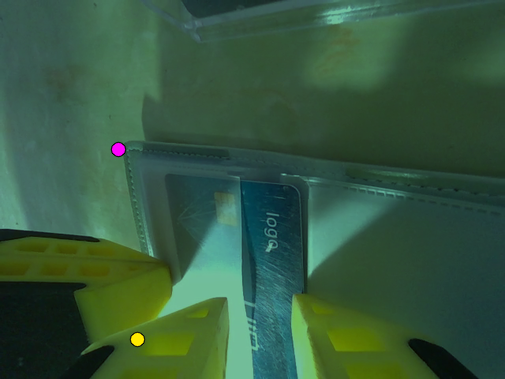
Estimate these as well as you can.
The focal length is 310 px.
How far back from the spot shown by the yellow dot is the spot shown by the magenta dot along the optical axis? About 86 mm.
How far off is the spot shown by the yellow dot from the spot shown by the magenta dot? About 109 mm.
